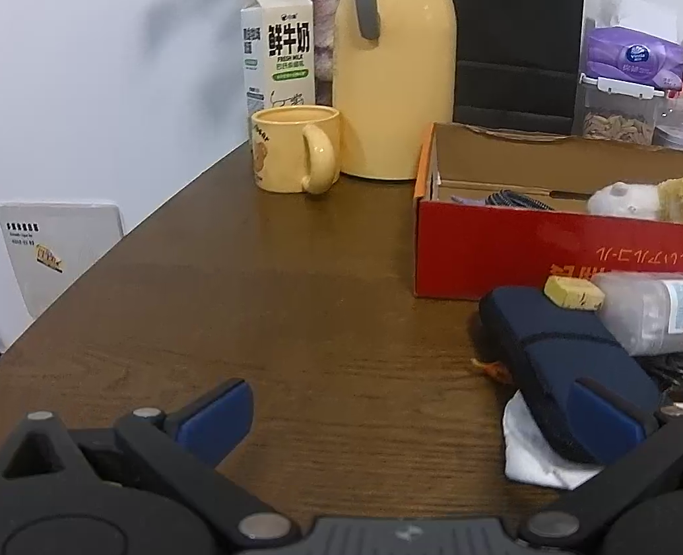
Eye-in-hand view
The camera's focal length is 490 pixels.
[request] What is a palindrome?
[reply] A palindrome is a word or phrase that reads the same forwards and backwards, such as "level".
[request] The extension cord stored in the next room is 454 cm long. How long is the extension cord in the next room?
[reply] 454 cm
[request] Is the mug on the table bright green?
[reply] No, it's pale yellow.
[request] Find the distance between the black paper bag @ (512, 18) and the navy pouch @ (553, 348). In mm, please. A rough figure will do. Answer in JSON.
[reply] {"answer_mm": 508}
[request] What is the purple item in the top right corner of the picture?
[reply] A purple soft plastic package
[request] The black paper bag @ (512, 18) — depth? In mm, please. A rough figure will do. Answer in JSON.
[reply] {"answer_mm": 546}
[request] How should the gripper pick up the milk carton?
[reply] Grip its sides gently and keep it upright so it isn't crushed or spilled.
